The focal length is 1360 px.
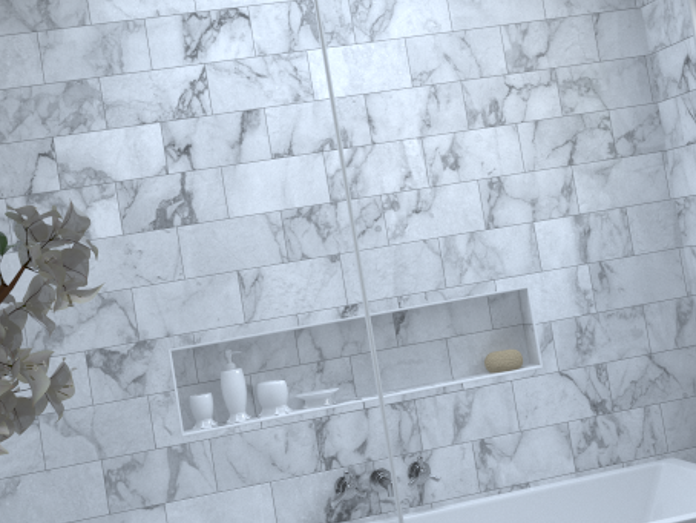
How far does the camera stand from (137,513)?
582 cm

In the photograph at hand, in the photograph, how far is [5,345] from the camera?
4.38 feet

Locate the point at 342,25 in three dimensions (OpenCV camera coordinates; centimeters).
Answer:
(-3, -117, 670)

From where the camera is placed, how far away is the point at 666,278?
6.12 m

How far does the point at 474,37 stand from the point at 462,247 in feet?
3.78

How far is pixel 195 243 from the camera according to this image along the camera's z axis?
6285 millimetres

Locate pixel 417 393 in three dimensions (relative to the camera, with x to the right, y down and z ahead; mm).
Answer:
(300, 562, 5871)

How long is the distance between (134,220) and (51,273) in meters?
5.14

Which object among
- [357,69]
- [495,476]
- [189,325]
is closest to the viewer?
[495,476]

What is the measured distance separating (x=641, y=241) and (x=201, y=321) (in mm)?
2027

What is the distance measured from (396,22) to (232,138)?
1.02 metres

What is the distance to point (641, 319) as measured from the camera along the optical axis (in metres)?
6.02

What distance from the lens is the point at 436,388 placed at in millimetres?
5877

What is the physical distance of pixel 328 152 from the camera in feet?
21.0

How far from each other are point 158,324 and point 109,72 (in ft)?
4.45

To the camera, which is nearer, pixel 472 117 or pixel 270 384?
pixel 270 384

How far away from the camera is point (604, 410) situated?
583 centimetres

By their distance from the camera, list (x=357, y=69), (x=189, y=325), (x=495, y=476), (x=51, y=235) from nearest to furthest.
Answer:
(x=51, y=235)
(x=495, y=476)
(x=189, y=325)
(x=357, y=69)

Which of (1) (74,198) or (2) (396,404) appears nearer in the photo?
(2) (396,404)

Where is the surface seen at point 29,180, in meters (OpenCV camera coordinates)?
(-1.51, -0.39, 6.51)

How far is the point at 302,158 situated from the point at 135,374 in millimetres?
1264

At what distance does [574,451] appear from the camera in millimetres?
5750

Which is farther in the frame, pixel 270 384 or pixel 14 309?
pixel 270 384
